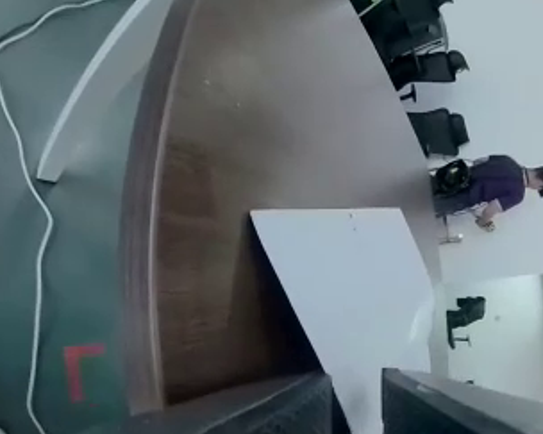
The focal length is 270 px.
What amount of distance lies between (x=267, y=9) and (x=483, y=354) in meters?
5.651

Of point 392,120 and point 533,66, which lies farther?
point 533,66

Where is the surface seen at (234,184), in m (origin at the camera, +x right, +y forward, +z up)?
(-0.014, 0.109, 0.013)

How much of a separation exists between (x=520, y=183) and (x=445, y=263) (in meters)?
1.066

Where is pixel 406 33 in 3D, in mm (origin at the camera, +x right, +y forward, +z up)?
(1125, 2033, 1751)

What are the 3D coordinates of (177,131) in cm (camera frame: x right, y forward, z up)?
(-3.2, 9.1, 2.8)

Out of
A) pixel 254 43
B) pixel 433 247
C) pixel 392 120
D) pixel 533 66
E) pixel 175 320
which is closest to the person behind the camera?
pixel 175 320

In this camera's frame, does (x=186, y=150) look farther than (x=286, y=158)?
No

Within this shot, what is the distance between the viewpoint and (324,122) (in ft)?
0.600

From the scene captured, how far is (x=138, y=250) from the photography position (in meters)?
0.081

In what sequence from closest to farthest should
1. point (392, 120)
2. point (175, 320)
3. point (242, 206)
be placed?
point (175, 320), point (242, 206), point (392, 120)

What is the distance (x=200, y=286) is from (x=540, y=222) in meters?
2.845

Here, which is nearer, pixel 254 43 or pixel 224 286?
pixel 224 286

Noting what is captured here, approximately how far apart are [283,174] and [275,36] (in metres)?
0.088

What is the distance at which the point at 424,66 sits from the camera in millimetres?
2017

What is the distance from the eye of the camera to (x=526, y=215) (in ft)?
5.663

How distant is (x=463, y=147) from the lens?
215.2 centimetres

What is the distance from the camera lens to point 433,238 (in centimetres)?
58.5

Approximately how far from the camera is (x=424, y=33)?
6.579 feet

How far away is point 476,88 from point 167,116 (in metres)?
3.161

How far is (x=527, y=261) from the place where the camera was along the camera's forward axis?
168.5cm

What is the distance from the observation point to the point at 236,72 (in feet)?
0.389

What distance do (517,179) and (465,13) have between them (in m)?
2.327
